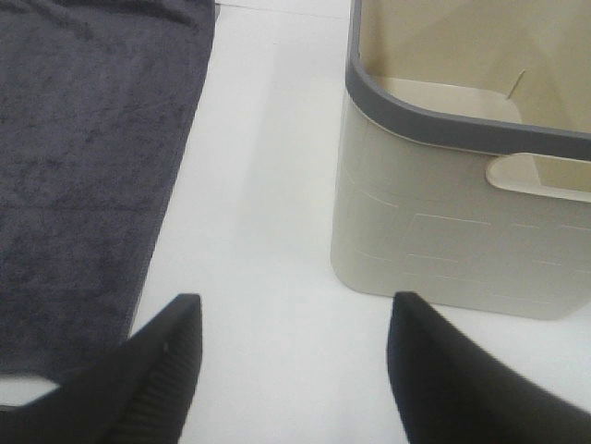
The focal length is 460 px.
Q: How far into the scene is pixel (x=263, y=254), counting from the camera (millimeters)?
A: Maybe 423 millimeters.
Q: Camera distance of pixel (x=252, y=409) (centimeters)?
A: The depth is 34.0 centimeters.
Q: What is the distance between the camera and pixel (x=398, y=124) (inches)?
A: Around 9.3 inches.
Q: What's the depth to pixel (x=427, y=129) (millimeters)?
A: 234 millimeters, roughly.
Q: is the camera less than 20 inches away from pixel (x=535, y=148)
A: Yes.
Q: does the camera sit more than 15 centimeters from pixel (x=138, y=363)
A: No.
